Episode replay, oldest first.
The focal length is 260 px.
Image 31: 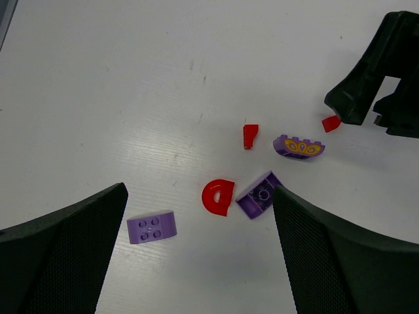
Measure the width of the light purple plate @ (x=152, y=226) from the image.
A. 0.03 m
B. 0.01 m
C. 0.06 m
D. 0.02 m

A.

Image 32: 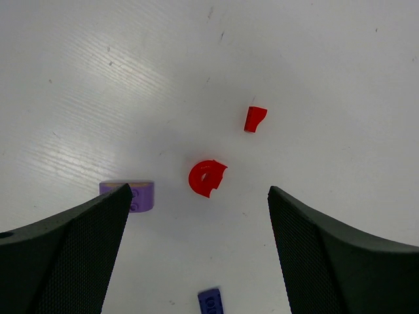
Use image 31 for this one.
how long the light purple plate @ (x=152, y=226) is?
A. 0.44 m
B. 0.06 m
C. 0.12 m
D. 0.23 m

B.

